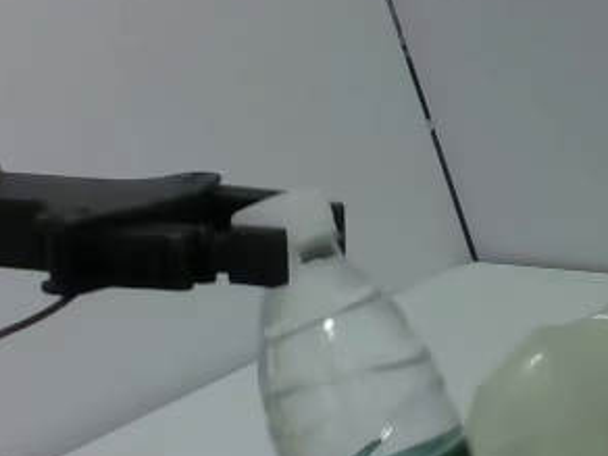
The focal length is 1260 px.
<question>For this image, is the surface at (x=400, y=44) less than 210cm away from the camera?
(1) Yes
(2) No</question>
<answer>1</answer>
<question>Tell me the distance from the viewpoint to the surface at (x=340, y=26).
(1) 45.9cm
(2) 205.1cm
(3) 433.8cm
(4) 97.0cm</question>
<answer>4</answer>
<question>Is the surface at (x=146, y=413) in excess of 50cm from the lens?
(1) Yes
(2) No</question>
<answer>1</answer>
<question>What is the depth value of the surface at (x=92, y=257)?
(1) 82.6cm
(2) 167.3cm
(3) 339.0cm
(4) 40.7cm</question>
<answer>4</answer>
